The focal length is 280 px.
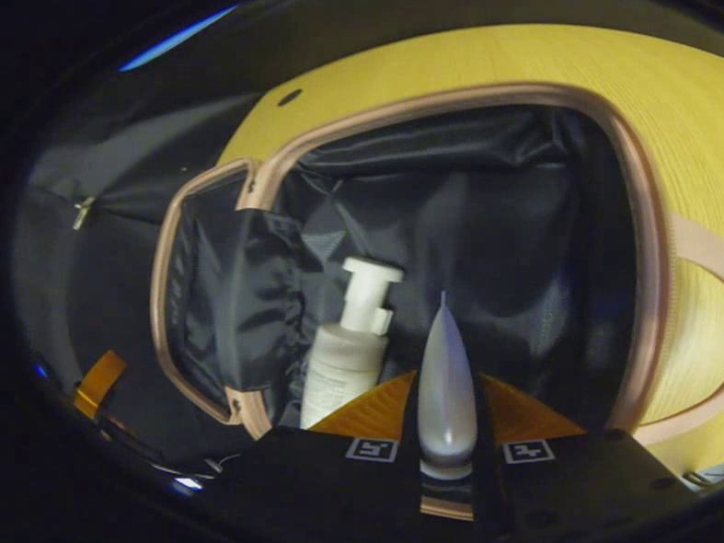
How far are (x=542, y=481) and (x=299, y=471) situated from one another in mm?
68

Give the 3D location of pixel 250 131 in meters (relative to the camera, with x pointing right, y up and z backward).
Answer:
(-0.258, 0.317, -0.447)

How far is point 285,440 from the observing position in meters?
0.075

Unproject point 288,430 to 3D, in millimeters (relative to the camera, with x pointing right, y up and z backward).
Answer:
(-32, -62, -82)

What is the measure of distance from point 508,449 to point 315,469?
2.37 inches

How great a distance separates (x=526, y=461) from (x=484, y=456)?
16mm

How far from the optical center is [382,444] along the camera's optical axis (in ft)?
0.241

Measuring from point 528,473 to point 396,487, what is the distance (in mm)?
37

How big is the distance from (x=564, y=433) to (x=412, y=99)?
0.234m

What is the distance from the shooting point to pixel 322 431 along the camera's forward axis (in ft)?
0.284

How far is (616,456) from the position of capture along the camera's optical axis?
34mm

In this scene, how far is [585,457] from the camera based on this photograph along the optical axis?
0.041 m

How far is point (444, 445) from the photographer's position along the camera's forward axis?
74mm

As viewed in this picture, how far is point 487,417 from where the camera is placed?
84 millimetres

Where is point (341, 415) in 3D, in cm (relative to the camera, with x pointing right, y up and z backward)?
(-1.3, -6.5, -9.9)

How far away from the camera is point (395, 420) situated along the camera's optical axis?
9.3 centimetres

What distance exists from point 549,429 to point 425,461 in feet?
0.157

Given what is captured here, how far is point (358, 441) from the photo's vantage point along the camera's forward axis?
7.6cm
